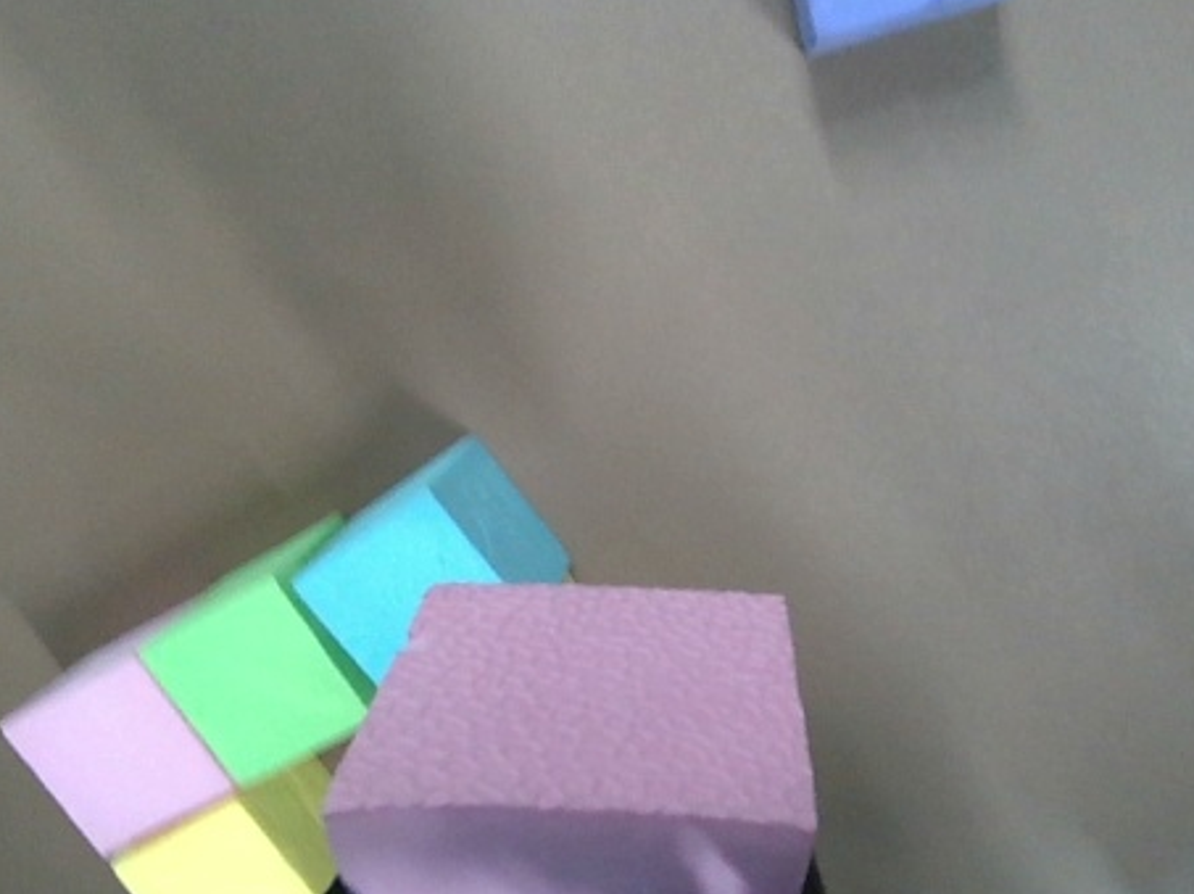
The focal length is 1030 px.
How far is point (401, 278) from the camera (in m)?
0.351
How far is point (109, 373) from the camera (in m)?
0.370
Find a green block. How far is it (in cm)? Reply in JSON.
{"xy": [256, 676], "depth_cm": 34.2}
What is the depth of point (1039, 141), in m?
0.322
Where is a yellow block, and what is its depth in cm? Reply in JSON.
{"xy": [251, 855], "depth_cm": 36.7}
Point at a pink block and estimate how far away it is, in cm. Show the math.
Location: (573, 800)
Opposite edges: (338, 858), (807, 858)
Span in the image = 807 - 338 = 469 px
Physical span: about 5.6 cm
Distance = focal length * physical span / span in the image = 1030 * 5.6 / 469 = 12.3 cm
